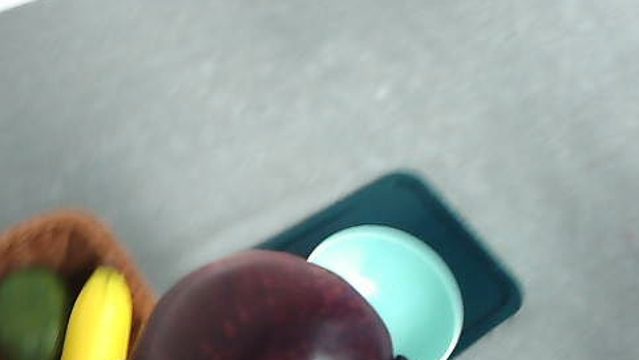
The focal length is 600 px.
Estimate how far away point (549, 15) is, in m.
0.699
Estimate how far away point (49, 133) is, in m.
0.546
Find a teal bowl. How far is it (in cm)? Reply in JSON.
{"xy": [396, 271], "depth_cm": 48.4}
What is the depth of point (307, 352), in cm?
10.6
